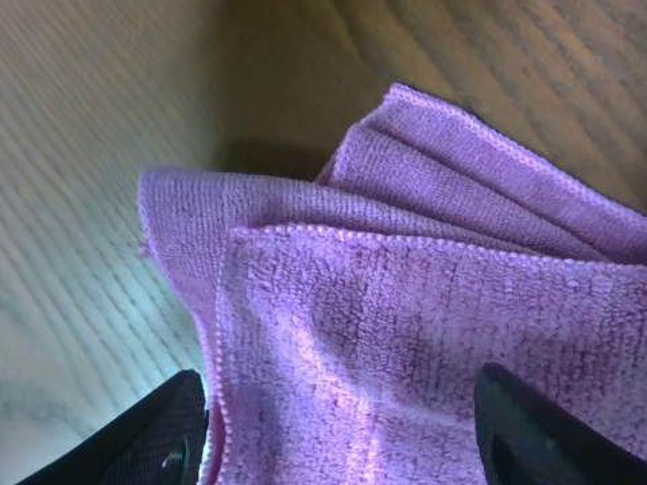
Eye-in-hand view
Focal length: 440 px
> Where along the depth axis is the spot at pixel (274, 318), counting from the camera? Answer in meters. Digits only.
0.143
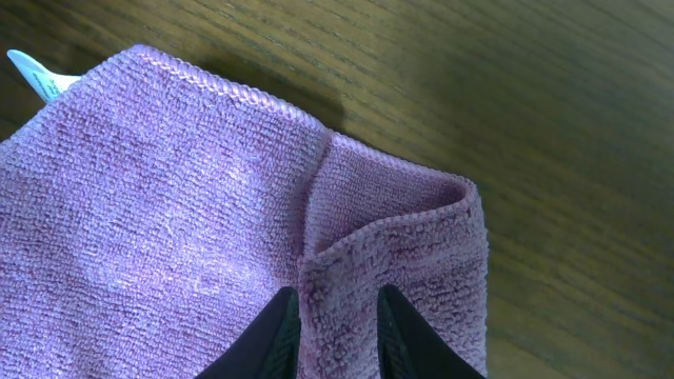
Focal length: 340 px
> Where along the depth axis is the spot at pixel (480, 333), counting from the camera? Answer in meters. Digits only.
0.125
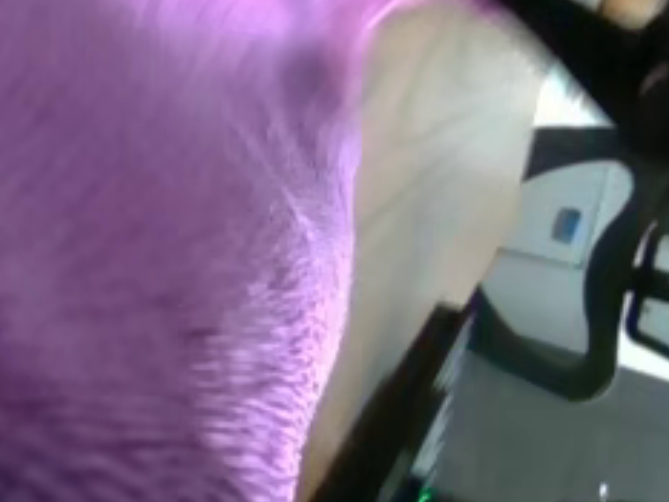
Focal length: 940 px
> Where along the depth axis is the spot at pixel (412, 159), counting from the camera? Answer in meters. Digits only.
0.408
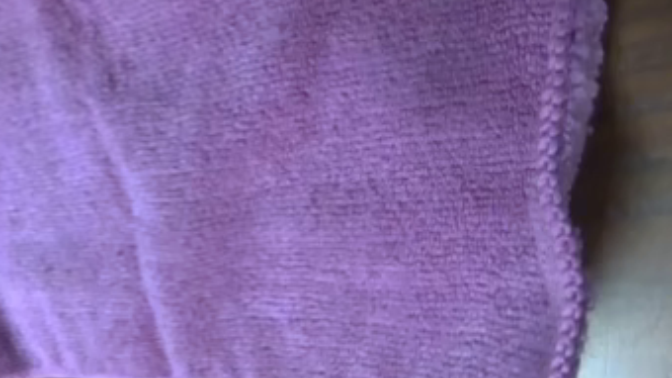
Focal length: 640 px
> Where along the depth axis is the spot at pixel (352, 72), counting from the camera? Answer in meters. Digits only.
0.146
